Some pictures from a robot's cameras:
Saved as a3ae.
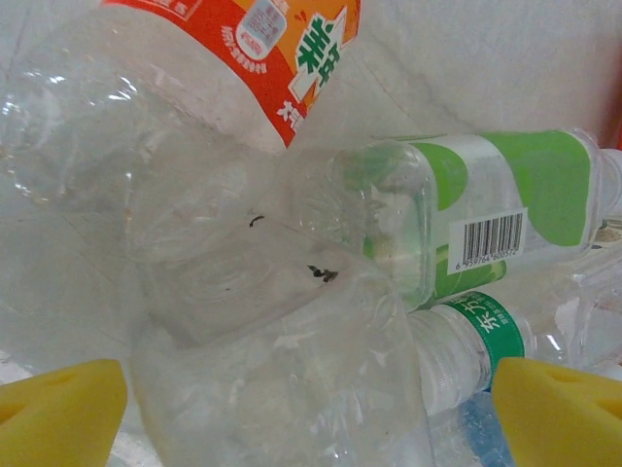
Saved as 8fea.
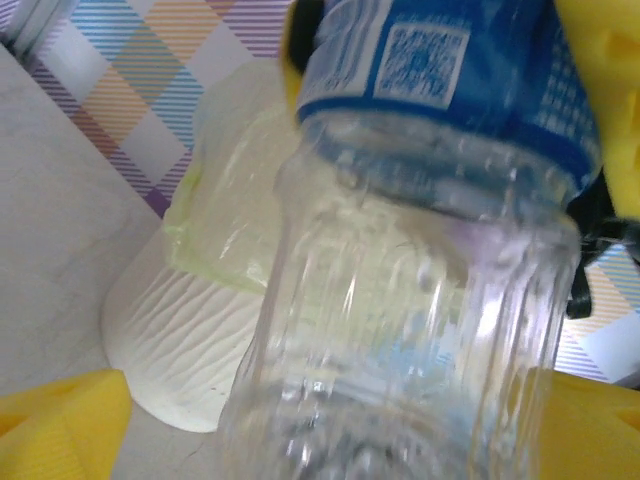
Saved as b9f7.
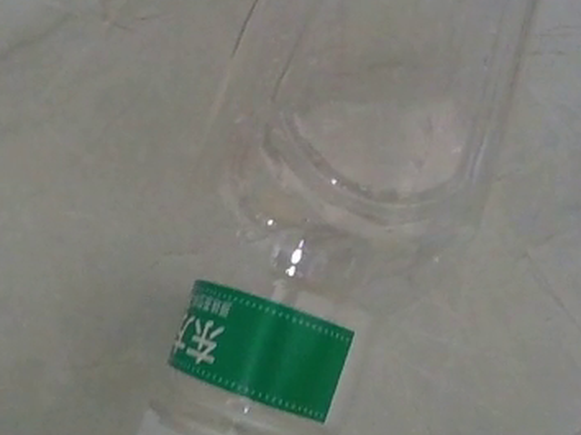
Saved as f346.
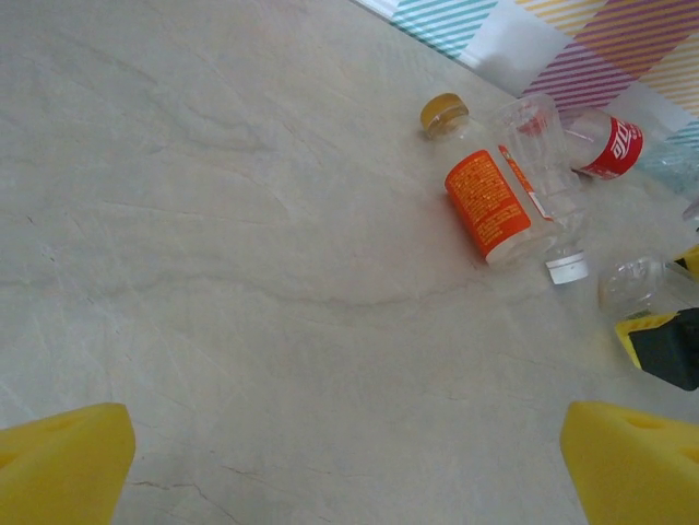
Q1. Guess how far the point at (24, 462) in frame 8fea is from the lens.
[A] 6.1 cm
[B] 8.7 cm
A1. [A] 6.1 cm

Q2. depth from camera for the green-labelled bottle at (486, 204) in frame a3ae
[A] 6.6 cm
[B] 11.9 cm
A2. [B] 11.9 cm

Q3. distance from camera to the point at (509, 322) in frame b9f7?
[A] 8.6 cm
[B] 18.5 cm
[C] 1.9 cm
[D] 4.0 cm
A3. [B] 18.5 cm

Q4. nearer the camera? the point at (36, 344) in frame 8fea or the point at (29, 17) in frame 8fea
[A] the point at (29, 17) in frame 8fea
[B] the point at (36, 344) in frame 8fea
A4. [B] the point at (36, 344) in frame 8fea

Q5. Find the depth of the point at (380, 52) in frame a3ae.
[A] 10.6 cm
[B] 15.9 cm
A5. [B] 15.9 cm

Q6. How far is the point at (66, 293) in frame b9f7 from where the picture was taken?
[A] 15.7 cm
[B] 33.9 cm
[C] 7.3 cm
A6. [A] 15.7 cm

